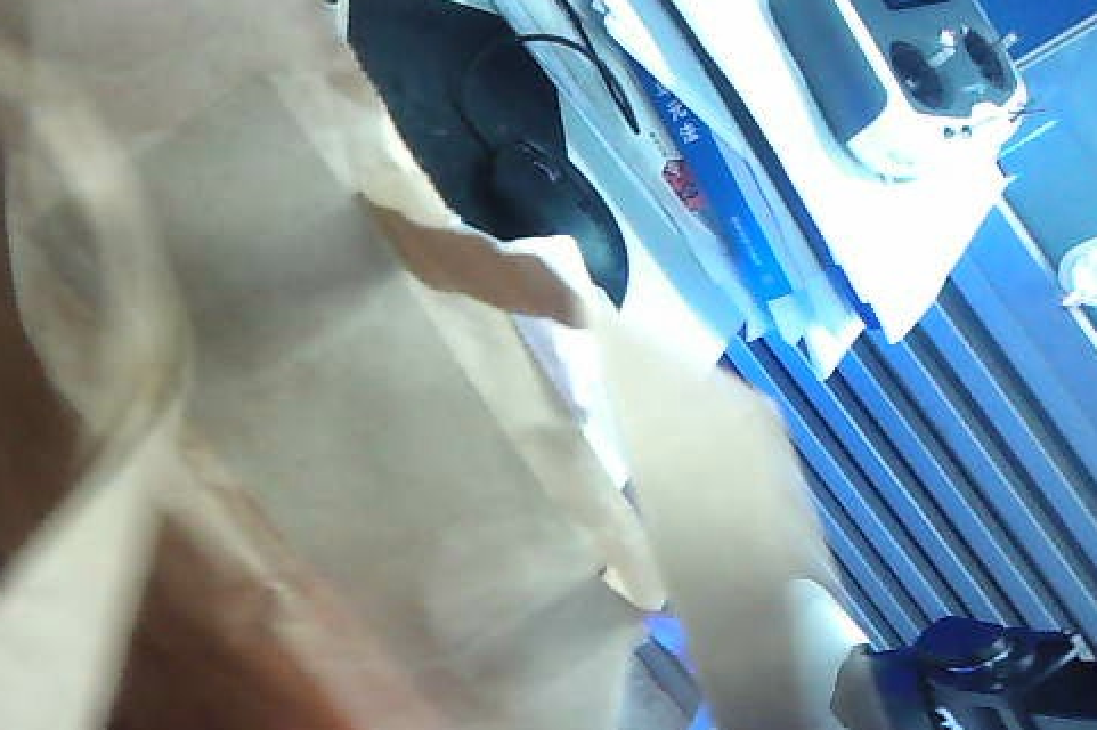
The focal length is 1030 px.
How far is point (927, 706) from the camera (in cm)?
55.3
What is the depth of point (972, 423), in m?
0.955
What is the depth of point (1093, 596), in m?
0.984
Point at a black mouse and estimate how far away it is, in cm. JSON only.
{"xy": [543, 197], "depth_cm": 59.0}
